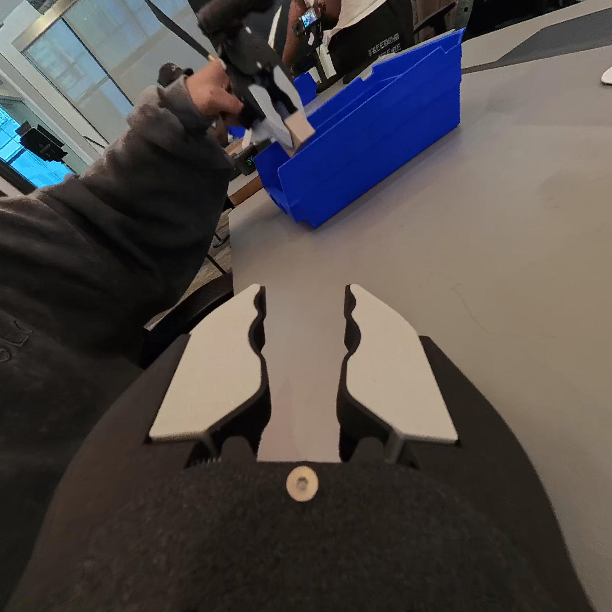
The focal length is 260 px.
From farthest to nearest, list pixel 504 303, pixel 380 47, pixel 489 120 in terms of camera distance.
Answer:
pixel 380 47 → pixel 489 120 → pixel 504 303

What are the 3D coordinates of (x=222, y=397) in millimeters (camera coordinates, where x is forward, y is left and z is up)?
(70, 23, -25)

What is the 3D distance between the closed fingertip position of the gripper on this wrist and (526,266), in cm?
16.9

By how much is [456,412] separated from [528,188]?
27.1cm

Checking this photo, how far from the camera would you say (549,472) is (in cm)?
11.8

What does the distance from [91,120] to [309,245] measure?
18.055ft

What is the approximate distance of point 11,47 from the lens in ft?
10.521

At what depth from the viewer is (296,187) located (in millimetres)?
348

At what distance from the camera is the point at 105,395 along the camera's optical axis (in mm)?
301

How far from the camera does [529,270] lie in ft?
0.605

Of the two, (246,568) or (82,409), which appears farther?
(82,409)

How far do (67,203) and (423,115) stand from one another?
20.35 inches

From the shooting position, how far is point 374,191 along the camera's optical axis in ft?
1.251

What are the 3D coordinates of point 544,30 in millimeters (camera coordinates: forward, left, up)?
(449, -417, 482)

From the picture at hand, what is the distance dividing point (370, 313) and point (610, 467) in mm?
124

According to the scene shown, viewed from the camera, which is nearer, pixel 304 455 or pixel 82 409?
pixel 304 455

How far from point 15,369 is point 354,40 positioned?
58.10 inches

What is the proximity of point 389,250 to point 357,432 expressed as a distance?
237 millimetres

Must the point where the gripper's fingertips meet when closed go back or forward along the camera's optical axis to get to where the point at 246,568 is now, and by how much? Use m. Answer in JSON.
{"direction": "back", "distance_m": 0.104}

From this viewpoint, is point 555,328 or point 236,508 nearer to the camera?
point 236,508

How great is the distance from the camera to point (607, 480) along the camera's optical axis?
0.108 m

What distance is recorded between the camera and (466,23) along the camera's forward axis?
1.294 metres

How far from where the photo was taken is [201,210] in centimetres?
48.1

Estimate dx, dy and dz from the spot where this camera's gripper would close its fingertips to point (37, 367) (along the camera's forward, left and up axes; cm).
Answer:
(11.2, 26.7, -7.1)

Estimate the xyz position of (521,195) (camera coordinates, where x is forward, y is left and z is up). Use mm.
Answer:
(234, -196, 101)

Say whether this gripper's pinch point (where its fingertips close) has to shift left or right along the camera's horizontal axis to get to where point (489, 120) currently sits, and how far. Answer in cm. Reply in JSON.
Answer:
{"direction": "right", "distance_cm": 24.8}

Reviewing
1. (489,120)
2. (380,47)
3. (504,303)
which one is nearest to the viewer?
(504,303)
